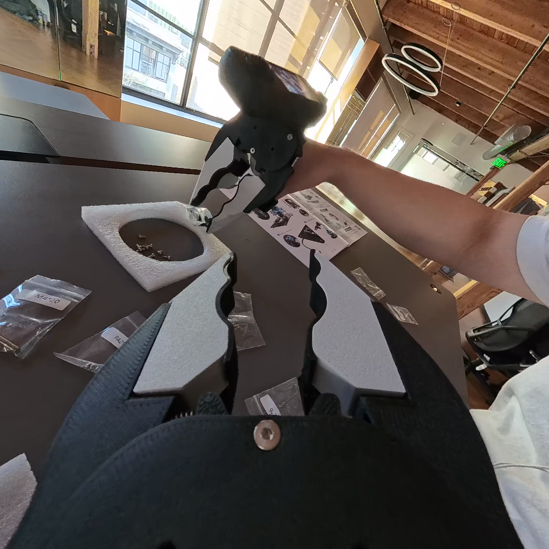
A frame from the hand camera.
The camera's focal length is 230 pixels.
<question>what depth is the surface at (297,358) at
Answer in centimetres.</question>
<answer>About 24.2 centimetres</answer>
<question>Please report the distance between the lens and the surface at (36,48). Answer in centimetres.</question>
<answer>About 175.9 centimetres</answer>
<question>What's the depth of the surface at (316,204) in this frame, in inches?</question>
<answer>About 26.3 inches</answer>
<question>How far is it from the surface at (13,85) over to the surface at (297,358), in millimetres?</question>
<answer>About 1854 millimetres</answer>
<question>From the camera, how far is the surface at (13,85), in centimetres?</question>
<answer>About 111.6 centimetres</answer>
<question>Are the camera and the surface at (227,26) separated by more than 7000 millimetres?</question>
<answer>No</answer>
